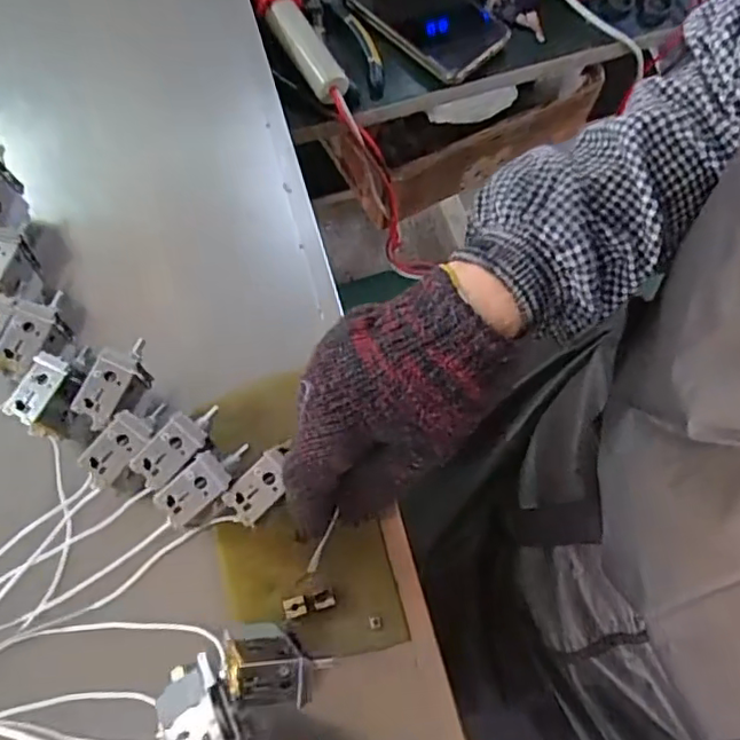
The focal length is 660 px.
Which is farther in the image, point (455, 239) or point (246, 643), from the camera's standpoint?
point (455, 239)

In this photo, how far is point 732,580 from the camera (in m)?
0.210

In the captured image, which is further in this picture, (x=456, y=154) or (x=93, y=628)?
(x=456, y=154)

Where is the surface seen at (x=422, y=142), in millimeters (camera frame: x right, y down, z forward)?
(56, -246, 711)

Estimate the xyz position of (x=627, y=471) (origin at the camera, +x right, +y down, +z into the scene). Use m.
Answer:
(0.110, 0.043, 0.281)

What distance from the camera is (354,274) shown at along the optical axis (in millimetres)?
1377

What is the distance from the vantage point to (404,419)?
30.3 centimetres

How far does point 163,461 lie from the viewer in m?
0.352

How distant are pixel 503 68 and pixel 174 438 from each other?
17.42 inches

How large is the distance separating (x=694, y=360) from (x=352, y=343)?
0.148 metres

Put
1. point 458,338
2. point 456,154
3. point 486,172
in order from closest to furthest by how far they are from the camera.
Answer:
point 458,338 → point 456,154 → point 486,172

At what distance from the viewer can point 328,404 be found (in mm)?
300

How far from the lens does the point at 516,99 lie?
669 mm

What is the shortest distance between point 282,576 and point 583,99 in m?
0.573

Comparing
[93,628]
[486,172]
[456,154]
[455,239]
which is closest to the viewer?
[93,628]

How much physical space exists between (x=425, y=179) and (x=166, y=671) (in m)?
0.503

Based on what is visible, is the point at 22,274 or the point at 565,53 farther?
the point at 565,53

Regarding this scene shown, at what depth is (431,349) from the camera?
0.302m

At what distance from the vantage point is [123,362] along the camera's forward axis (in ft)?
1.218

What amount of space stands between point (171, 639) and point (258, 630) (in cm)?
5.6

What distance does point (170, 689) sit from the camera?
354 mm

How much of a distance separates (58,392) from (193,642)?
0.159 m

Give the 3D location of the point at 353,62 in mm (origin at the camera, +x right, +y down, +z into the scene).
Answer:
(-15, -271, 581)
